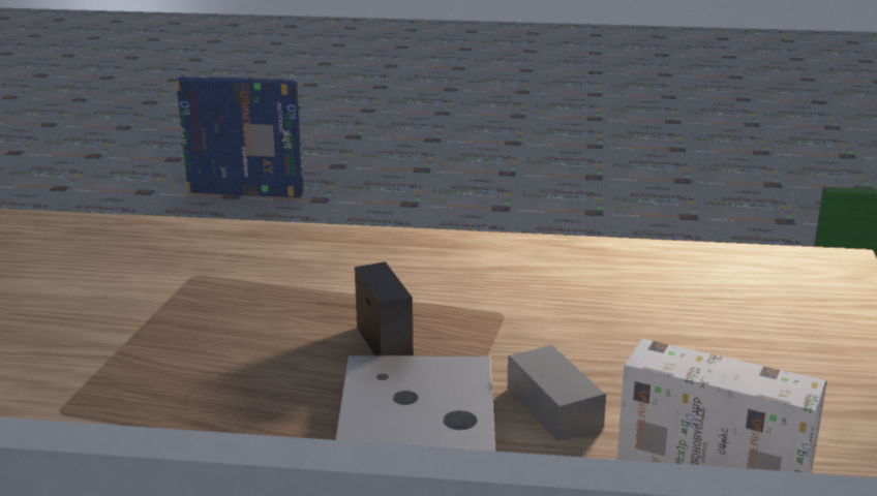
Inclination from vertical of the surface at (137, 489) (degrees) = 0
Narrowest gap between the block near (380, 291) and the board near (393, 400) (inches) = 0.5
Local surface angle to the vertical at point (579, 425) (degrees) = 0
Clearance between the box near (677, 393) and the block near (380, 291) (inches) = 8.1
